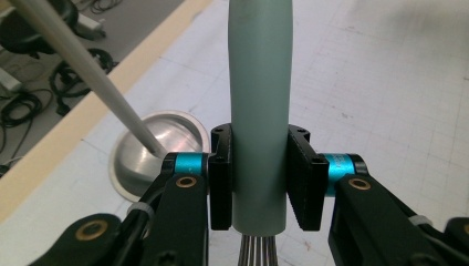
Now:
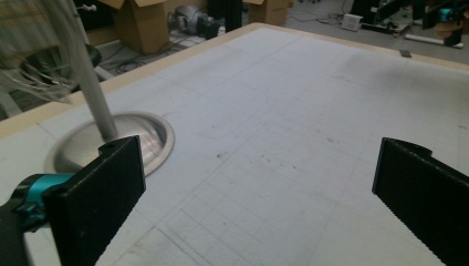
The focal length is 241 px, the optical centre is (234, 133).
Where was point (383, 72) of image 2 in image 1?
[394, 13]
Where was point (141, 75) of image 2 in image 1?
[149, 61]
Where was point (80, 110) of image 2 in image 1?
[111, 117]
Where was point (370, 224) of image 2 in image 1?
hidden
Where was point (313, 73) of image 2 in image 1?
[322, 28]
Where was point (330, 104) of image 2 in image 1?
[341, 70]
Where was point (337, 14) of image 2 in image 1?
out of view
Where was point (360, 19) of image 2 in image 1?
out of view
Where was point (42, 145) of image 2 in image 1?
[99, 163]
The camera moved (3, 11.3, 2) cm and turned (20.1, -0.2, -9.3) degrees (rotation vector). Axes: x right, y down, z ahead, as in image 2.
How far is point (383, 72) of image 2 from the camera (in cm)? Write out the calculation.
In image 1: (394, 13)
Lens distortion: small
Without the rotation = (394, 13) rotated by (-20.1, 0.2, 9.3) degrees = (391, 130)
Disparity in y = 130 - 72 = 58 px
Pixels from centre = 130 - 133 = -3 px
Depth = (focal length * move down - pixels from centre * move ahead) / disparity = (241 * 11.3 - (-3) * 2) / 58 = (2723.3 - (-6)) / 58 = 2729.3 / 58 = 47.1 cm
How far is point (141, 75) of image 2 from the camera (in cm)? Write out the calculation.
In image 1: (149, 61)
Lens distortion: small
Without the rotation = (149, 61) rotated by (-20.1, 0.2, 9.3) degrees = (160, 135)
Disparity in y = 135 - 75 = 60 px
Pixels from centre = 135 - 133 = 2 px
Depth = (focal length * move down - pixels from centre * move ahead) / disparity = (241 * 11.3 - 2 * 2) / 60 = (2723.3 - 4) / 60 = 2719.3 / 60 = 45.3 cm
